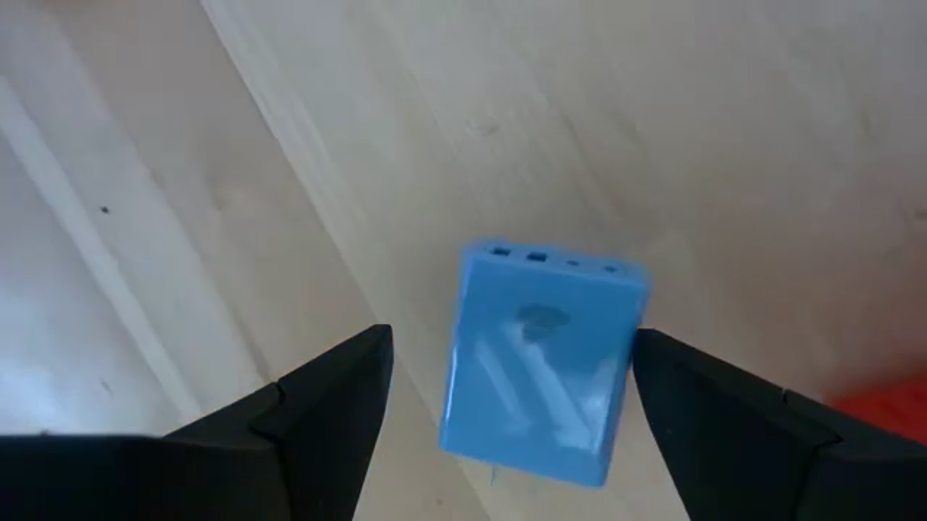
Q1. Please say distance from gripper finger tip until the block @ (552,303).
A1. about 15 mm

